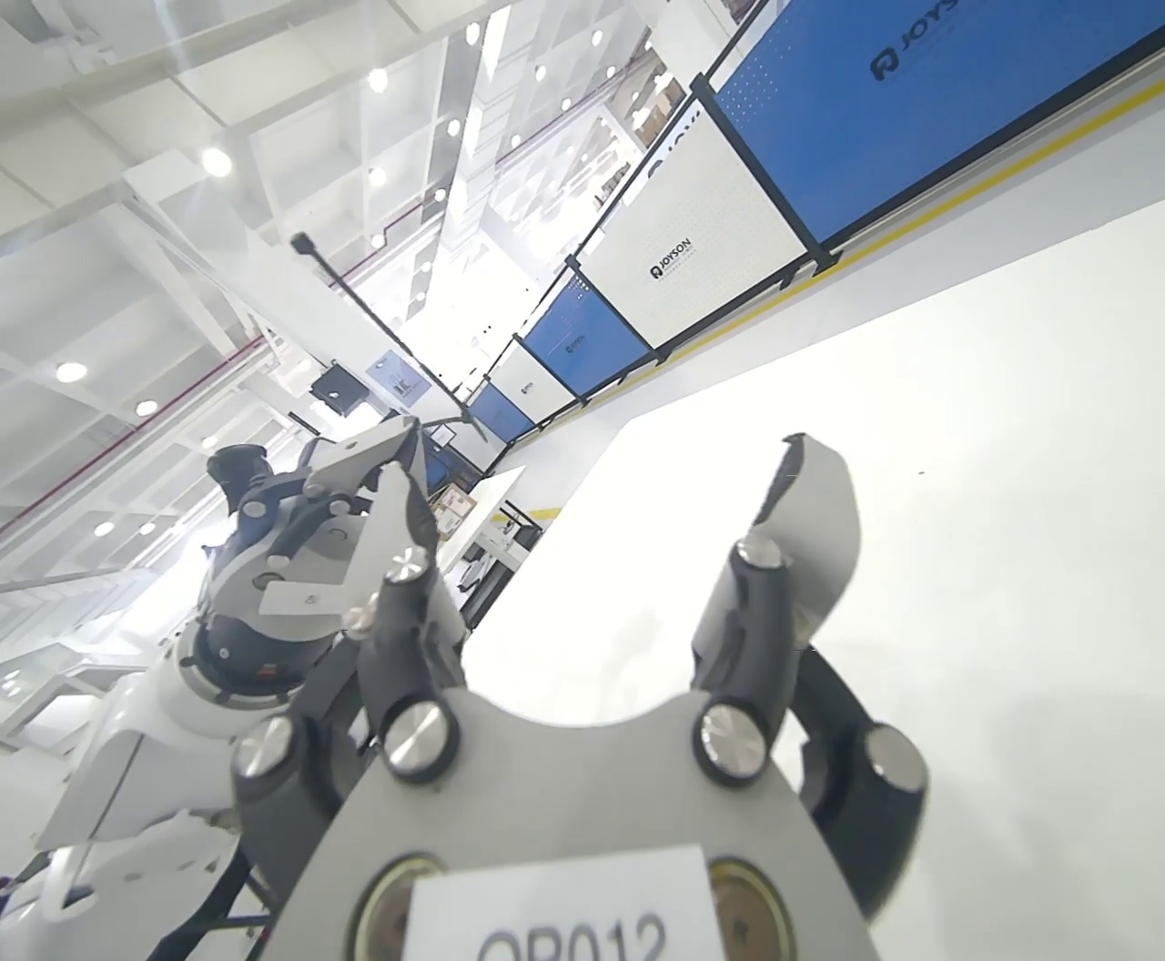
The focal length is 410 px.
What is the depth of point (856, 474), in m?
0.305
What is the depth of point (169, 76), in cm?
253.5
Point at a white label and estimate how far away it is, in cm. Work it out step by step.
Position in the image: (644, 905)
Edge pixels: (411, 903), (713, 903)
Apparent span = 713 - 411 = 302 px
Real span ≈ 3.3 cm
Distance from the camera = focal length × real span / apparent span = 410 × 3.3 / 302 = 4.5 cm
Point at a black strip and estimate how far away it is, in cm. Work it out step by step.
Position in the image: (702, 88)
Edge pixels: (693, 80), (829, 265)
Apparent span = √((829 - 693)² + (265 - 80)²) = 230 px
Real span ≈ 114.9 cm
Distance from the camera = focal length × real span / apparent span = 410 × 114.9 / 230 = 204.8 cm
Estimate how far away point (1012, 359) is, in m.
0.272
